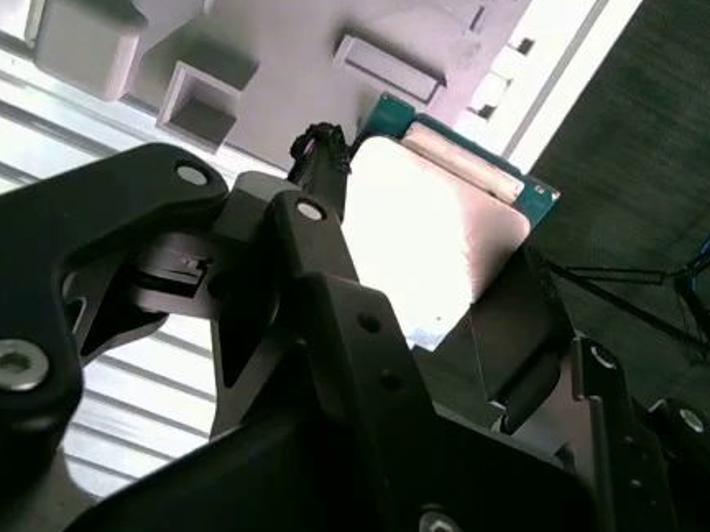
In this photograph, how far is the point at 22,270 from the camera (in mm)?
75

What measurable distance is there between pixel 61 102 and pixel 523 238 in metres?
0.317

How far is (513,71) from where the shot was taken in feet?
1.123

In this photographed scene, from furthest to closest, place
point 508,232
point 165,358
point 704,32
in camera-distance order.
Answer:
1. point 704,32
2. point 165,358
3. point 508,232

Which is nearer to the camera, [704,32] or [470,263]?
[470,263]

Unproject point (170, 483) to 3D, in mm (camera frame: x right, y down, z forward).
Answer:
(-18, 22, 65)

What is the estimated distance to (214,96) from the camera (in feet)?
1.161

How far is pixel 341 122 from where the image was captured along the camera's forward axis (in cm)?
35.9

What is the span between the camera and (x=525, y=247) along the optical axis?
0.483 ft

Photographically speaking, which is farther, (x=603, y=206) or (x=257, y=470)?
(x=603, y=206)

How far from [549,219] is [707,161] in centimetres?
31.8

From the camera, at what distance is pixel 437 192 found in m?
0.139

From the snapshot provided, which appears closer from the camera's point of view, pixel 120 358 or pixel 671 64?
pixel 120 358

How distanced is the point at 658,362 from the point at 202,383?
1.308m

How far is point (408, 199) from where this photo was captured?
140 millimetres

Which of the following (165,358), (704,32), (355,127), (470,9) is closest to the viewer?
(470,9)

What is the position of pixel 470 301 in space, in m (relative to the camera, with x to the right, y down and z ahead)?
(0.028, 0.008, 0.156)

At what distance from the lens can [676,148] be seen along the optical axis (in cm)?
122.4

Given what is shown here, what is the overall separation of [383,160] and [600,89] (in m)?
1.168

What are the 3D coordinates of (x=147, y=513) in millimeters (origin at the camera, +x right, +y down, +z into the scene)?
(-19, 23, 61)

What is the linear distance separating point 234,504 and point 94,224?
0.042 m

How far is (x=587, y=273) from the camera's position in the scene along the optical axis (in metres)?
1.290

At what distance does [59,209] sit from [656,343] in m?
1.565
